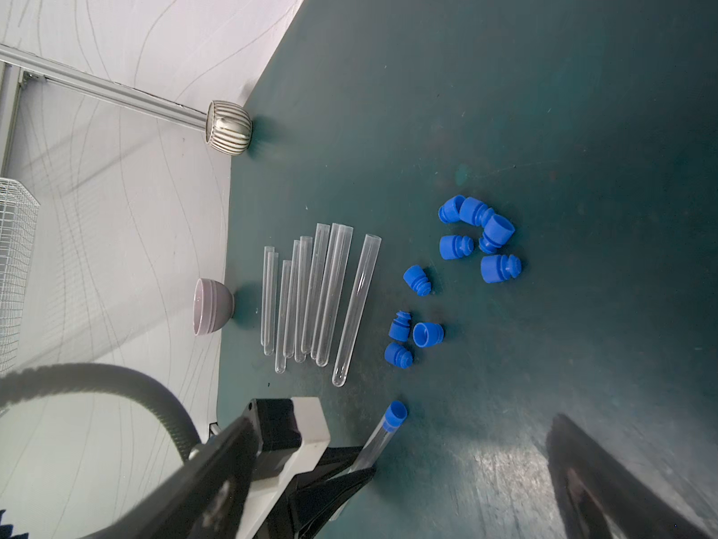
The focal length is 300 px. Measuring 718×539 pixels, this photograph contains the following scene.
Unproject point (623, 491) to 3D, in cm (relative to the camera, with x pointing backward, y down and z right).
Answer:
(-5.9, 4.4, 5.7)

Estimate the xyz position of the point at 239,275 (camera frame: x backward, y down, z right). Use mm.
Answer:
(-707, 12, -256)

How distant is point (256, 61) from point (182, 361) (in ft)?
2.160

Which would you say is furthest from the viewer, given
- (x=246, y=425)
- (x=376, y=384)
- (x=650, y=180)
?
(x=376, y=384)

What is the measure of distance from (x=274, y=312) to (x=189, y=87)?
570mm

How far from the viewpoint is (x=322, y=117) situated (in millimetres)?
418

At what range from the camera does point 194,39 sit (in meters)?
0.613

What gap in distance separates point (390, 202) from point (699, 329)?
22.3 cm

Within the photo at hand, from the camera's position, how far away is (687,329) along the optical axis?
0.366 feet

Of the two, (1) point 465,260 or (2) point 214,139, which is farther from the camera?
(2) point 214,139

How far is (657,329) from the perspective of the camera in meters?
0.120

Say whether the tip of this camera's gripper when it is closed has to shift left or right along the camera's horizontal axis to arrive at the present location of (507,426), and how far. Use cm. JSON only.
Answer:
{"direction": "right", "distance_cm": 7.8}

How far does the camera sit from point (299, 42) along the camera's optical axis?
20.46 inches

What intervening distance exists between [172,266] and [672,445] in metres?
0.910

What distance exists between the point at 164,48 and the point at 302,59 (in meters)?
0.334

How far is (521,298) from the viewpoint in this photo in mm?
173

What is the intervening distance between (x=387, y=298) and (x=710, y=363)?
8.11 inches

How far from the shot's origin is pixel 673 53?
12.0 centimetres

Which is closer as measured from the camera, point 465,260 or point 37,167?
point 465,260

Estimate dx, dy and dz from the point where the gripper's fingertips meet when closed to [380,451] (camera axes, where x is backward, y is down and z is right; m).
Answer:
(-0.173, 0.100, 0.008)

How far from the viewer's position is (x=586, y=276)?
0.144 metres

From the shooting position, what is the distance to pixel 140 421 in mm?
746

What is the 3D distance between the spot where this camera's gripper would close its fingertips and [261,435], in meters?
0.109

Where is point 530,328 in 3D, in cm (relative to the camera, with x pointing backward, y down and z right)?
(-16.7, 3.2, 10.1)

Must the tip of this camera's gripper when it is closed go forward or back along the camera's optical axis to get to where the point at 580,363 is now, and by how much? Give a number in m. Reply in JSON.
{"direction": "forward", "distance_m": 0.049}

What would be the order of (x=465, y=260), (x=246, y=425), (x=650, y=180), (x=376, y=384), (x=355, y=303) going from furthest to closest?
(x=355, y=303)
(x=376, y=384)
(x=465, y=260)
(x=650, y=180)
(x=246, y=425)
